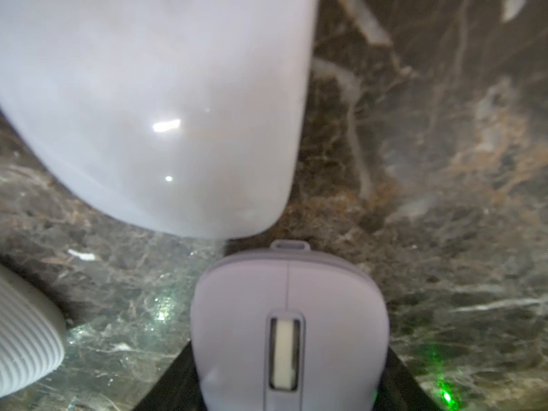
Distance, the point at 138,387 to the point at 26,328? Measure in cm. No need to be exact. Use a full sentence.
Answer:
The estimated distance from the point at 26,328 to the point at 138,387 is 8 centimetres.
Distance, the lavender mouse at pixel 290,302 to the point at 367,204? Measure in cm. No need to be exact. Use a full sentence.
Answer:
The estimated distance from the point at 367,204 to the lavender mouse at pixel 290,302 is 3 centimetres.
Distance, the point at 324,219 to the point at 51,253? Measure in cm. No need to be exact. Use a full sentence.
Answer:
The estimated distance from the point at 51,253 to the point at 324,219 is 11 centimetres.
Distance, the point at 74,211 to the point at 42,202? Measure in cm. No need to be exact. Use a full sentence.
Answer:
The estimated distance from the point at 42,202 to the point at 74,211 is 1 centimetre.
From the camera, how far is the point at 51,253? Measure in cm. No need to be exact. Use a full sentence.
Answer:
Looking through the camera, the point at 51,253 is about 9 centimetres away.
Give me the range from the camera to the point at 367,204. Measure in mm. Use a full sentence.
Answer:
The camera sees the point at 367,204 at a depth of 66 millimetres.
